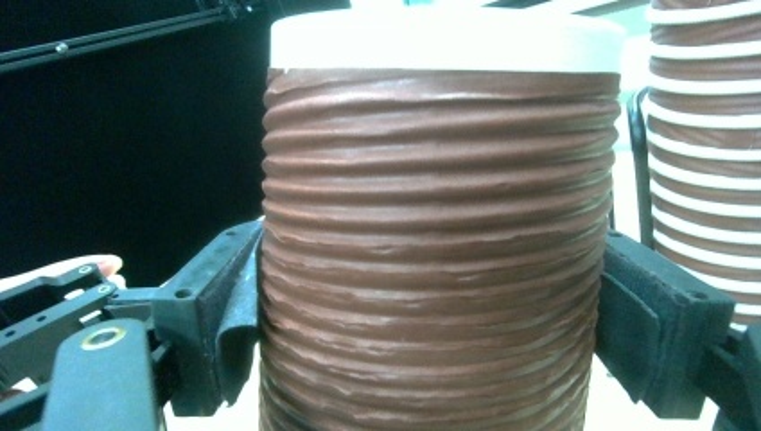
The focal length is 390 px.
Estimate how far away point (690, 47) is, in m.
0.158
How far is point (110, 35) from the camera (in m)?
1.108
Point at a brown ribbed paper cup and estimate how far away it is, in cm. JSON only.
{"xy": [438, 250], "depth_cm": 5.7}
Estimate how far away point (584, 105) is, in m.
0.060
